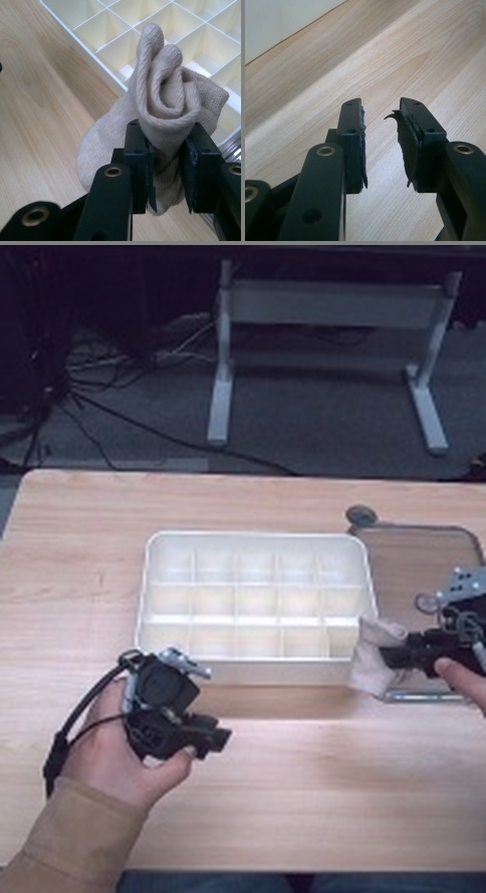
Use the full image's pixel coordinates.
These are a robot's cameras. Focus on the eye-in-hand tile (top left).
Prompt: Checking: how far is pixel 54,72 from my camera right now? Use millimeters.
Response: 330mm.

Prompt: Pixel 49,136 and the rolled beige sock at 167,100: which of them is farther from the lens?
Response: Pixel 49,136.

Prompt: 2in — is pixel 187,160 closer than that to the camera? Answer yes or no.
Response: No.

